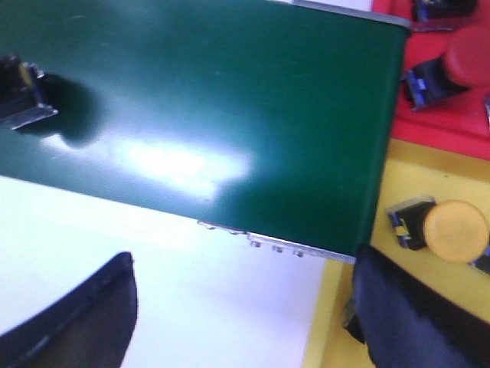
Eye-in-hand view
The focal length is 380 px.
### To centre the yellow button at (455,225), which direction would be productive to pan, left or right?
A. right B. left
A. right

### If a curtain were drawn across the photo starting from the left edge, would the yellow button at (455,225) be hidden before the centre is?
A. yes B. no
B. no

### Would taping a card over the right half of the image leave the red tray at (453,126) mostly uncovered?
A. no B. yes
A. no

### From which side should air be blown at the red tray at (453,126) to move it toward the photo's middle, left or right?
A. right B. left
A. right

